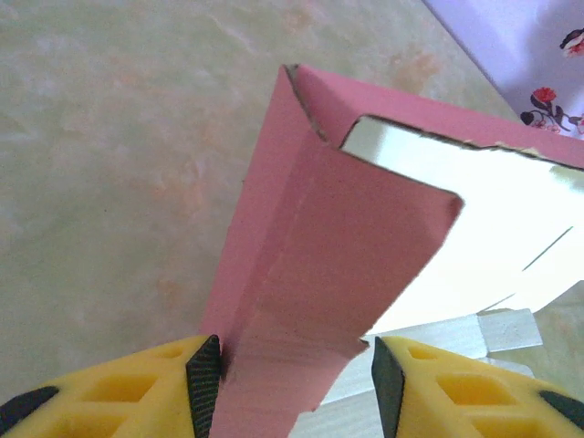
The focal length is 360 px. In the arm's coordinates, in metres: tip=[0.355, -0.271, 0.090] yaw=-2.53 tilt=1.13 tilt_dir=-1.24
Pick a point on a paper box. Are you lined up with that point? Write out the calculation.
Paper box: pixel (333, 232)
Spot straight below the gripper: (296, 330)
Offset right in the picture: about -0.016 m (measured in the arm's xy plane; from this camera angle, the point appears right of the landing spot)
Offset up in the picture: about 0.007 m
Picture right, in the arm's axes = (cos(yaw), sin(yaw)) = (cos(-2.53), sin(-2.53)) = (-0.819, -0.574)
Picture up, in the arm's axes = (-sin(yaw), cos(yaw)) = (0.574, -0.819)
Move = offset right * picture right + offset up * picture up = -0.016 * (-0.819, -0.574) + 0.007 * (0.574, -0.819) = (0.017, 0.003) m
Goal = tip + move = (0.355, -0.271) + (0.017, 0.003) = (0.372, -0.268) m
Length of the move = sqrt(0.017^2 + 0.003^2) = 0.017 m
Lined up (within 0.02 m)? 0.017 < 0.02, so yes
